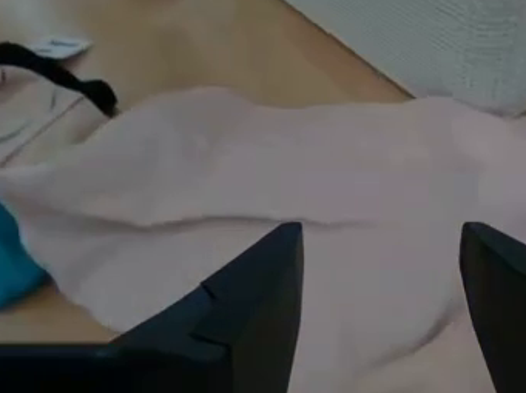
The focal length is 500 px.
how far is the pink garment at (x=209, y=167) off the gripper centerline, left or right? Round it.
3 in left.

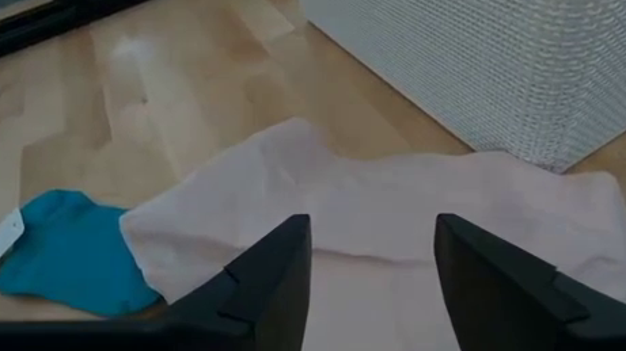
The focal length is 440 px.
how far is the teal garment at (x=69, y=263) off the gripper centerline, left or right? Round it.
8 in left.

